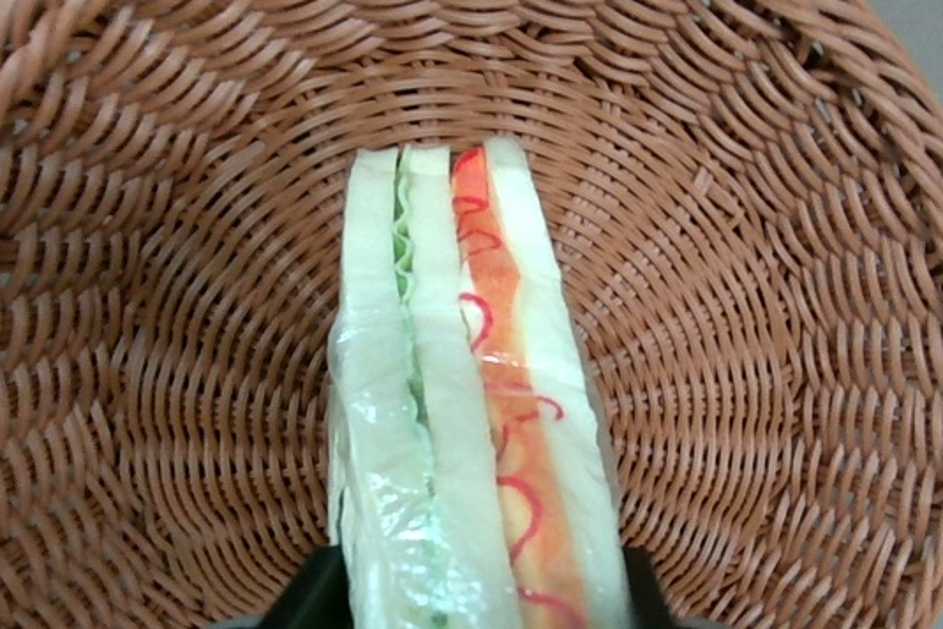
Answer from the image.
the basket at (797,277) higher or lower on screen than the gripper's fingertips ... Higher
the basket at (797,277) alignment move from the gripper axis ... Right: 9.7 centimeters, then up: 6.7 centimeters
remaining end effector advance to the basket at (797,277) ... 6.9 centimeters
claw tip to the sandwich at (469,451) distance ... 4.8 centimeters
